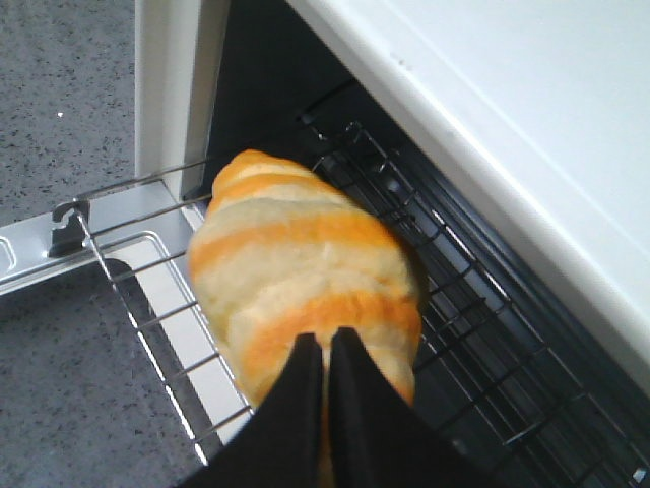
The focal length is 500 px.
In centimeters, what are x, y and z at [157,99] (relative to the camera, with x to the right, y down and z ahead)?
(-7.5, -5.9, 21.8)

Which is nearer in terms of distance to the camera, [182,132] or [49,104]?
[182,132]

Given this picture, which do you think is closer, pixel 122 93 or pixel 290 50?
pixel 290 50

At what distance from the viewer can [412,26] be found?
0.11 meters

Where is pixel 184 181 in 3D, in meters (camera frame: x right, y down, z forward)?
(-0.072, -0.026, 0.249)

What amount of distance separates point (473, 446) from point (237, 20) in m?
0.23

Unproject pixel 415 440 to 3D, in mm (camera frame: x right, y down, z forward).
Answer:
(12, 29, 71)

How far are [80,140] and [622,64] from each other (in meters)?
0.31

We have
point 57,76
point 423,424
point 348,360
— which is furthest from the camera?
point 57,76

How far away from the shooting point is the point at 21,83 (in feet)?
1.11

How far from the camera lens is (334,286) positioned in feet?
0.38

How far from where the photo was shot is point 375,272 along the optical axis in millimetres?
121

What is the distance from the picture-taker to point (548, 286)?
0.10 metres

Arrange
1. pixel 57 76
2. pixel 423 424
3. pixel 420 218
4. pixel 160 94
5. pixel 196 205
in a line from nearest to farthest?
pixel 423 424
pixel 160 94
pixel 196 205
pixel 420 218
pixel 57 76

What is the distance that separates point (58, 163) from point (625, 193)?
0.31 meters

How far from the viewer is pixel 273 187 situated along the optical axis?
0.444 ft

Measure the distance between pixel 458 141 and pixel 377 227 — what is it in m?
0.04

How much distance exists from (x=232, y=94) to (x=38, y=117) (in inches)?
7.27

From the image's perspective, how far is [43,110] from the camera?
332 millimetres

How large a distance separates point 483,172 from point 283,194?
2.25 inches

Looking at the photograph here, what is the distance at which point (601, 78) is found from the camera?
0.12 m

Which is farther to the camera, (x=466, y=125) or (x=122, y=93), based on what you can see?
(x=122, y=93)

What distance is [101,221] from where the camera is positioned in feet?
0.80
